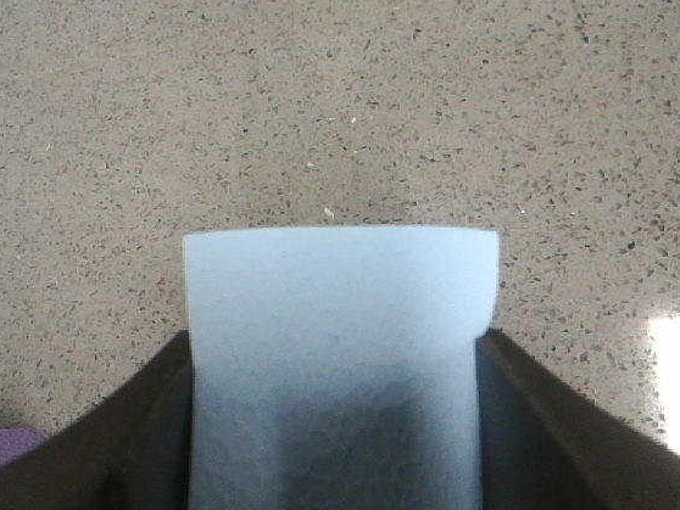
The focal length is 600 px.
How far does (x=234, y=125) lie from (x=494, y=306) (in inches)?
5.60

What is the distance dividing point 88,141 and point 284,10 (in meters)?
0.117

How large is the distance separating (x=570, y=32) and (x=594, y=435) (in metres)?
0.211

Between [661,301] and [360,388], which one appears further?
[661,301]

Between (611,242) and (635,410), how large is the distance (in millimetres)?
59

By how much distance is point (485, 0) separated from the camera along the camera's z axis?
0.258 meters

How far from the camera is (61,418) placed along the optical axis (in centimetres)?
26.3

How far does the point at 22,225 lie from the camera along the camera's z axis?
0.294 meters

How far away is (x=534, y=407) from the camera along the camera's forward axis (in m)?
0.085

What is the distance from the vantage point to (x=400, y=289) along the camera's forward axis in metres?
0.099

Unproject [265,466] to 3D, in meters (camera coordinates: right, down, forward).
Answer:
(-0.012, 0.034, 0.097)

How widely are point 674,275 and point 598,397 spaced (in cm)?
5.1

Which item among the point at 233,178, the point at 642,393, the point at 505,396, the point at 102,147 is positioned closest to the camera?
the point at 505,396

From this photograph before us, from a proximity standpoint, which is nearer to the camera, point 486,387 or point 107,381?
point 486,387

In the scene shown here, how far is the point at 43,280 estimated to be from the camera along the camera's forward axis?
0.284 m

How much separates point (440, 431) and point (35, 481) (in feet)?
0.198

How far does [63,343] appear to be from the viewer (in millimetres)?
272

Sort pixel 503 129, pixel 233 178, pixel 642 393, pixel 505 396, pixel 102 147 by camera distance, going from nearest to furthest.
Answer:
pixel 505 396
pixel 642 393
pixel 503 129
pixel 233 178
pixel 102 147

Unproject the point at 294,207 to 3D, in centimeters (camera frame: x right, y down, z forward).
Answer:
(-2.0, -2.1, 25.9)

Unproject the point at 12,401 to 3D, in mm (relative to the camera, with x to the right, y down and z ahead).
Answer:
(-146, 65, 272)

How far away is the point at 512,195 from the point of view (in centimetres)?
23.5

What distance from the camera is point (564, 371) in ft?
0.706

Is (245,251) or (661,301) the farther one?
(661,301)
